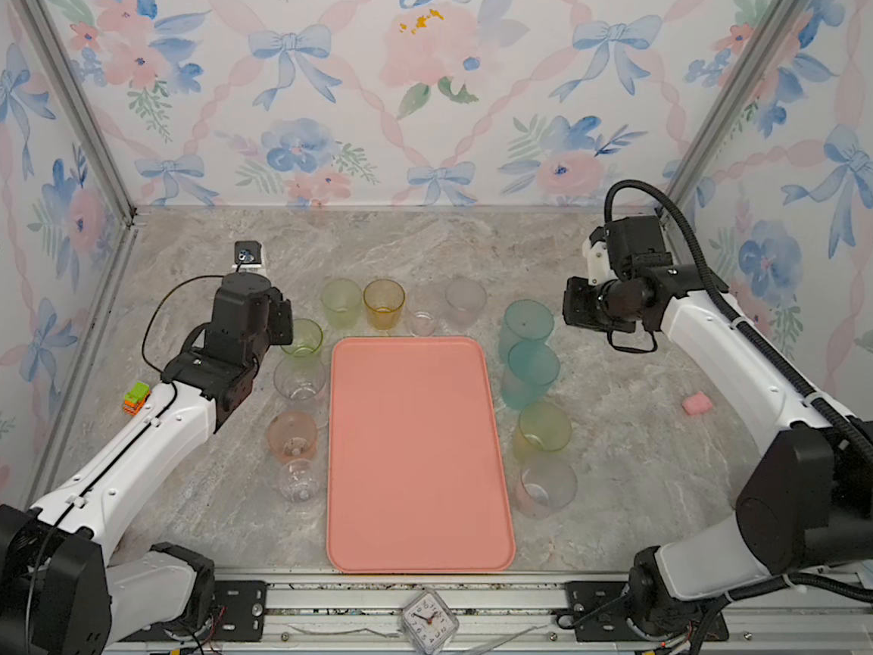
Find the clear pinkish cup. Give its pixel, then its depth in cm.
(547, 485), 86.5 cm
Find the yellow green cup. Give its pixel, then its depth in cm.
(548, 428), 83.7 cm
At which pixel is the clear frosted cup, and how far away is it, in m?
(424, 315), 1.061 m
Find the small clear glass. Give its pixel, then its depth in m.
(299, 482), 0.868 m
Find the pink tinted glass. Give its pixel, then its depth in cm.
(291, 434), 88.7 cm
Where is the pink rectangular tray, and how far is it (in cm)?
(417, 483), 85.6 cm
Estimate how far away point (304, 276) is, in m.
1.137
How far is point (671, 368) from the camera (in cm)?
100.3
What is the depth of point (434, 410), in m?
0.937
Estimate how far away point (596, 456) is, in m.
0.899
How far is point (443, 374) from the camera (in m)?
0.977
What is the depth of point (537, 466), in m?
0.794
